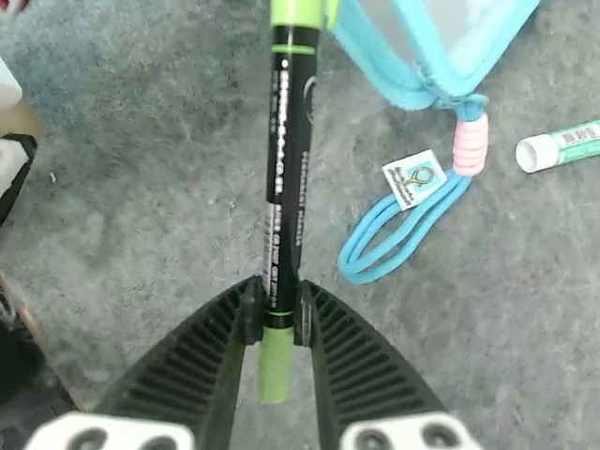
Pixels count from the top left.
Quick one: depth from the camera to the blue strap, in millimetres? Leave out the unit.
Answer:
243
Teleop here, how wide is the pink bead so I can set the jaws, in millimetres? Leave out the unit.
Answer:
15
